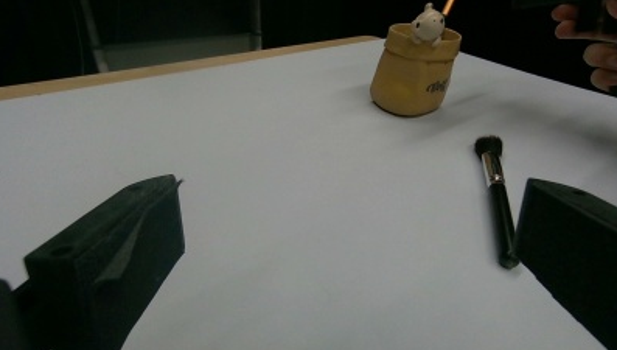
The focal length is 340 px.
What's the depth of the point at (485, 89) in this frame?
~17.2 in
Let me know the depth of the point at (353, 268).
~7.5 in
What distance separates the point at (381, 87) from the camera?
~13.8 in
